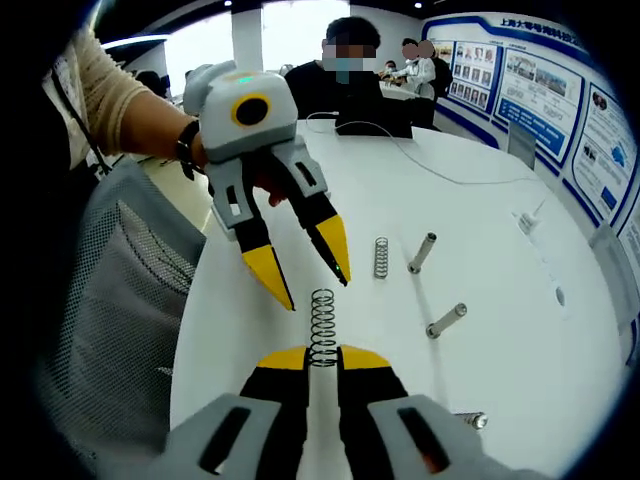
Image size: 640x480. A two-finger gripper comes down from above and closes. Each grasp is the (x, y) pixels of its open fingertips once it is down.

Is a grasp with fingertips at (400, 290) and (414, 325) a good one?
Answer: No

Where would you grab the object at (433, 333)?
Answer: [[439, 312], [448, 333]]

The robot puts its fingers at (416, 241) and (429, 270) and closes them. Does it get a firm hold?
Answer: Yes

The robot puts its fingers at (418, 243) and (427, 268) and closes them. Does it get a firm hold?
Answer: Yes

